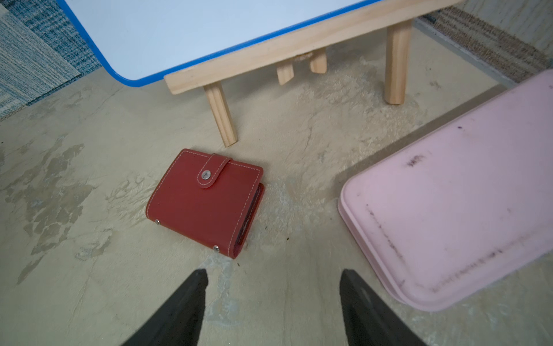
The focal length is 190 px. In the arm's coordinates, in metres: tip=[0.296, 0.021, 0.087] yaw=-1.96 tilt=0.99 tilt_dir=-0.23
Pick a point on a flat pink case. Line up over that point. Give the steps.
Flat pink case: pixel (464, 195)
Where the gripper would land: (295, 284)
Gap right in the image ≈ 0.119 m
Gap up in the image ≈ 0.049 m
Image right, in the arm's axes = (cos(yaw), sin(yaw)) = (cos(-1.96), sin(-1.96)) = (-0.379, -0.925)
Image up, in the arm's axes = (-sin(yaw), cos(yaw)) = (0.925, -0.379)
Move = gap right × image right + gap up × image up = 0.119 × (-0.379, -0.925) + 0.049 × (0.925, -0.379) = (0.000, -0.129) m
New position = tip + move = (0.296, 0.021) + (0.000, -0.129) = (0.296, -0.108) m
Length of the move = √(0.000² + (-0.129)²) = 0.129 m
Lined up to begin with (within 0.02 m)? 0.129 ≥ 0.02, so no
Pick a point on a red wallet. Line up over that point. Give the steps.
Red wallet: pixel (206, 203)
Where the gripper would land: (295, 284)
Gap right in the image ≈ -0.080 m
Gap up in the image ≈ 0.062 m
Image right, in the arm's axes = (cos(yaw), sin(yaw)) = (cos(-1.96), sin(-1.96)) = (-0.379, -0.925)
Image up, in the arm's axes = (-sin(yaw), cos(yaw)) = (0.925, -0.379)
Move = gap right × image right + gap up × image up = -0.080 × (-0.379, -0.925) + 0.062 × (0.925, -0.379) = (0.088, 0.051) m
New position = tip + move = (0.296, 0.021) + (0.088, 0.051) = (0.384, 0.072) m
Length of the move = √(0.088² + 0.051²) = 0.102 m
Lined up to begin with (within 0.02 m)? 0.102 ≥ 0.02, so no
